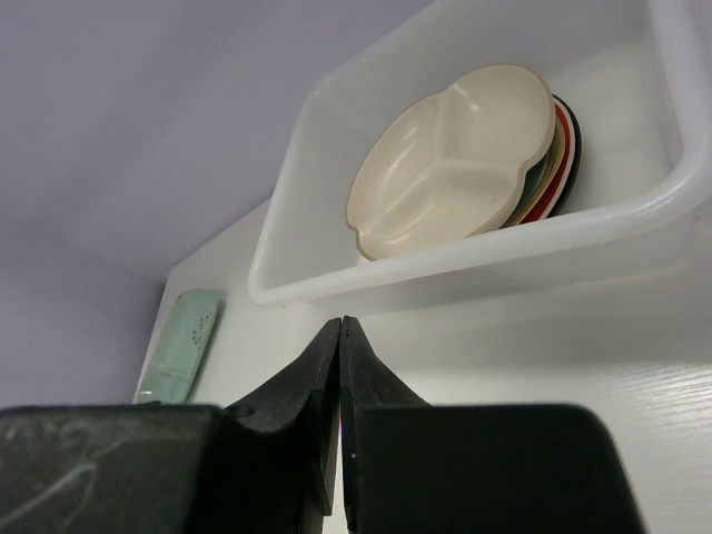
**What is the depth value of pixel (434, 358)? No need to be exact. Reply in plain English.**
Judging by eye, pixel (434, 358) is 16 inches from the camera.

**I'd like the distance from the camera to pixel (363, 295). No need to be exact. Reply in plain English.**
The photo places pixel (363, 295) at a depth of 17 inches.

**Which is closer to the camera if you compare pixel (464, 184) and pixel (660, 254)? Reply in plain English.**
In the depth comparison of pixel (464, 184) and pixel (660, 254), the closer one is pixel (660, 254).

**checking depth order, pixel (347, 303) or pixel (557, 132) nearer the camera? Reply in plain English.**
Weighing pixel (347, 303) against pixel (557, 132) for camera distance, the nearer is pixel (557, 132).

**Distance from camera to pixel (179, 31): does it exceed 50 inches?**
No

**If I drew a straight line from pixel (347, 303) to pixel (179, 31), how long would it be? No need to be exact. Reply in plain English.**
The real-world distance between pixel (347, 303) and pixel (179, 31) is approximately 16 inches.

